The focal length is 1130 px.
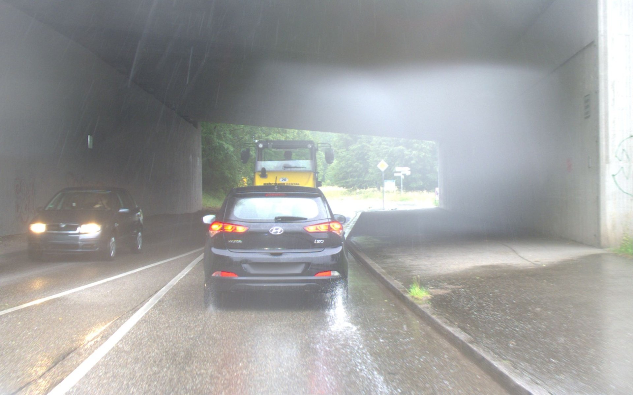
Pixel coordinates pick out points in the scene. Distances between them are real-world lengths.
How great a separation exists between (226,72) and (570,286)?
33.5 metres

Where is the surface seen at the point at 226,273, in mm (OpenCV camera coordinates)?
(-983, 889, 12573)

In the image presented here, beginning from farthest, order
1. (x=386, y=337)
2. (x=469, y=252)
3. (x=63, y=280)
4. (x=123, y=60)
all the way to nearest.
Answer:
(x=123, y=60) > (x=469, y=252) > (x=63, y=280) > (x=386, y=337)

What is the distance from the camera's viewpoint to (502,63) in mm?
41065

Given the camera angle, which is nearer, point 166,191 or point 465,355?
point 465,355

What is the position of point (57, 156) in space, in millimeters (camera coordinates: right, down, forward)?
(-7680, -1099, 33749)

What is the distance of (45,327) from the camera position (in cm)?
1178

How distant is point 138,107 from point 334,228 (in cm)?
3330

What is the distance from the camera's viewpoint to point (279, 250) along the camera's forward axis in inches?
500

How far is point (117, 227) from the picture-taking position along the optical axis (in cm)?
2181

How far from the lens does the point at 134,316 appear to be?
12.6 metres

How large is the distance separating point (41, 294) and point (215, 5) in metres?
18.1

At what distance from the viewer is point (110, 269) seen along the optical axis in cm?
1937

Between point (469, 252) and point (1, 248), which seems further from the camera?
point (1, 248)

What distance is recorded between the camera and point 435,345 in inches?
403

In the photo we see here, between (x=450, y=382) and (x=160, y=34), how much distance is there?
33.6m

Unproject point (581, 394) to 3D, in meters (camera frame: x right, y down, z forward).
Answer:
(1.74, 1.31, 7.37)

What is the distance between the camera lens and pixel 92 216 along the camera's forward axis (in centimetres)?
2171

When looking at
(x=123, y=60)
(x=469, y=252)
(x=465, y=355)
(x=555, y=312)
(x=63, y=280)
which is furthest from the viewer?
(x=123, y=60)

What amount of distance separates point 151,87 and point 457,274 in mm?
32681

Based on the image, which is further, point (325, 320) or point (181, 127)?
point (181, 127)

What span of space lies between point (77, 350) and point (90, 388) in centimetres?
186

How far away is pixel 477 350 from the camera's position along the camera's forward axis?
946cm
